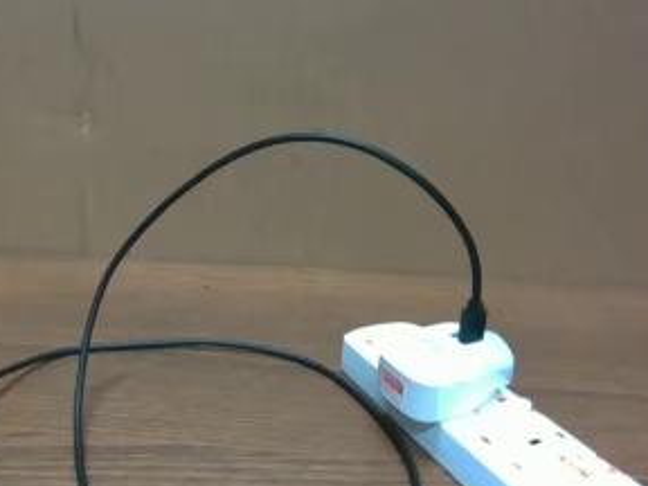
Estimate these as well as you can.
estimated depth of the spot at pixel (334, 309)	570 millimeters
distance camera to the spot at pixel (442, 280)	637 millimeters
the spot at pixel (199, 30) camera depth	573 millimeters
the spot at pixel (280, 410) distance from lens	437 millimeters
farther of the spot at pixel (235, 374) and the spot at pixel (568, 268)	the spot at pixel (568, 268)
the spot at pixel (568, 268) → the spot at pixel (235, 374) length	323 millimeters
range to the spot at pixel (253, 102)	594 millimeters
